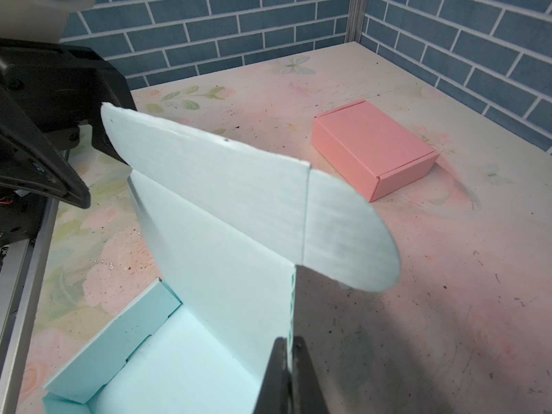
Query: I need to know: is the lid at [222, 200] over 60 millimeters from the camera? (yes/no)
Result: Yes.
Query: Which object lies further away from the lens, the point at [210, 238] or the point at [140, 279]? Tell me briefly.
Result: The point at [140, 279] is more distant.
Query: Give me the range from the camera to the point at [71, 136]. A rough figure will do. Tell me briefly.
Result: Its depth is about 206 millimeters.
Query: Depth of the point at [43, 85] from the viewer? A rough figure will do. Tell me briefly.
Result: Roughly 167 millimeters.
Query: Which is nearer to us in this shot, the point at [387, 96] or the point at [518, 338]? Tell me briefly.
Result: The point at [518, 338], by the look of it.
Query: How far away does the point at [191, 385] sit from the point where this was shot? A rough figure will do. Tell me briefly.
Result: Depth: 198 millimeters.
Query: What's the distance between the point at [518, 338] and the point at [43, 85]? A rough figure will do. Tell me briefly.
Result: Just about 429 millimeters.
